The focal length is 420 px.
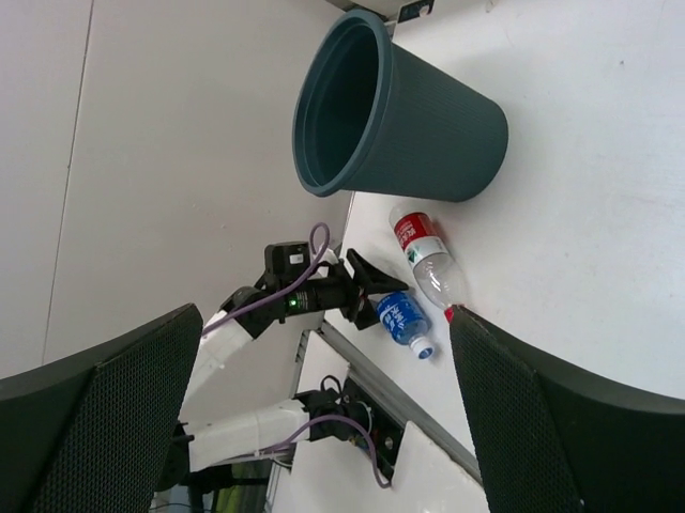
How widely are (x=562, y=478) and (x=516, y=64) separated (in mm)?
650

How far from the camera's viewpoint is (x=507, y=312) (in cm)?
56.6

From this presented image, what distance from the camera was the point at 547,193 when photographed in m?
0.533

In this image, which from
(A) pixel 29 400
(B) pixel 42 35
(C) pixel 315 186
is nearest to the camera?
(A) pixel 29 400

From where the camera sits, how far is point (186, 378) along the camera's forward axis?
0.136 m

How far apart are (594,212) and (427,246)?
0.756 feet

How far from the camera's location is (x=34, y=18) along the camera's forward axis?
0.649 meters

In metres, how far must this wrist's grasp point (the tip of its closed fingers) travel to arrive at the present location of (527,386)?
0.078

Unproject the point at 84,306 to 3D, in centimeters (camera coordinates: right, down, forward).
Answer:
(-49.6, 8.3, 79.6)

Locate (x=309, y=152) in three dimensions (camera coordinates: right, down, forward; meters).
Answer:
(-0.049, -0.165, 0.623)

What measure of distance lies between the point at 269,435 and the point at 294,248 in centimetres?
30.4

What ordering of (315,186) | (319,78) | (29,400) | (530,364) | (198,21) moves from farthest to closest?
(198,21)
(319,78)
(315,186)
(530,364)
(29,400)

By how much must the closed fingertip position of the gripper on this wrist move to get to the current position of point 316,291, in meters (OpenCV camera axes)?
(-0.036, 0.028, 0.521)

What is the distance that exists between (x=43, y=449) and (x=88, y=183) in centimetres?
80.7

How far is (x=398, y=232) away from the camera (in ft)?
2.258

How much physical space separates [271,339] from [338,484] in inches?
14.37

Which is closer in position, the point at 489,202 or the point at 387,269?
the point at 489,202

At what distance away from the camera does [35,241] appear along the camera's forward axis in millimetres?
729

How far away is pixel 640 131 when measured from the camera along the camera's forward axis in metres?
0.446

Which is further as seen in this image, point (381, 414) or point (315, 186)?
point (381, 414)

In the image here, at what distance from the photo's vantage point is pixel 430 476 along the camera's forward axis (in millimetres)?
644

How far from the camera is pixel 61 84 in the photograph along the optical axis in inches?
27.10

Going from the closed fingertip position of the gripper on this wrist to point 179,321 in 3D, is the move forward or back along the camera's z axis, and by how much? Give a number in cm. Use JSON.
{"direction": "back", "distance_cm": 2.0}

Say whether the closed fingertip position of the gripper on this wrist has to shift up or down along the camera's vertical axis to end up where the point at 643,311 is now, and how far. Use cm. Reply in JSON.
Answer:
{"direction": "down", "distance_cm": 3.3}

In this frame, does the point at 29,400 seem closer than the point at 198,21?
Yes

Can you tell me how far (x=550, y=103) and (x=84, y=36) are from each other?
73.4 cm

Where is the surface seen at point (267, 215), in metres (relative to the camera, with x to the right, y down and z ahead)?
(-0.169, -0.107, 0.938)
